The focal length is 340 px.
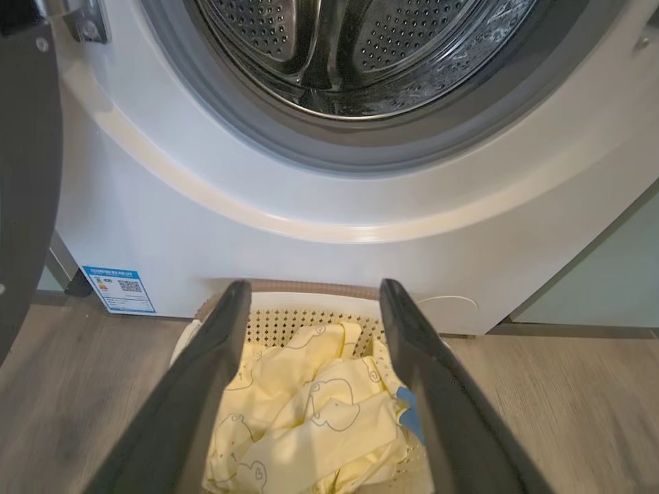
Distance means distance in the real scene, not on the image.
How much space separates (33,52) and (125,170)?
12.0 centimetres

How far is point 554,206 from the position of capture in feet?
1.09

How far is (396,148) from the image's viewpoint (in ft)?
0.99

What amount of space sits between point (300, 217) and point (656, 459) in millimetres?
652

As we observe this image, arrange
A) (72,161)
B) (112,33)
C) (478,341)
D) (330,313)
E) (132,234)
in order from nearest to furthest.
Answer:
(112,33) < (72,161) < (132,234) < (330,313) < (478,341)

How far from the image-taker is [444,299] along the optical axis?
0.46 m

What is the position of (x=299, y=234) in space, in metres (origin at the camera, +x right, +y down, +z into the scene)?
(-0.032, -0.012, 0.360)

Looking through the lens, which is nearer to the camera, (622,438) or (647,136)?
(647,136)

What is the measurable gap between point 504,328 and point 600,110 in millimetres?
413

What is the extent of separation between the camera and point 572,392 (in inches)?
21.99

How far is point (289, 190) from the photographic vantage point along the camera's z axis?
0.33 meters

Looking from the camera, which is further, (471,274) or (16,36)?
(471,274)

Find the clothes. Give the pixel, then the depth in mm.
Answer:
(311, 411), 337 mm

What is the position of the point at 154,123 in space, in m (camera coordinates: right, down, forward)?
(-0.145, -0.102, 0.271)

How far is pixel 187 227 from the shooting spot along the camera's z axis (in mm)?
343

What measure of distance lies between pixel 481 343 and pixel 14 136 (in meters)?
0.63

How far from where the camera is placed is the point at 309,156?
0.30 metres

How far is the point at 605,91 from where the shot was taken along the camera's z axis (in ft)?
0.85
